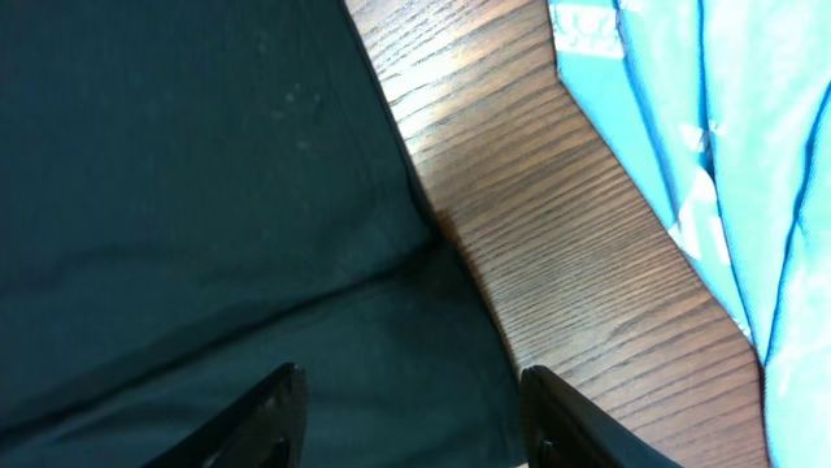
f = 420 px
Measured from the fingertips, the black cloth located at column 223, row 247 is 16.9 cm away.
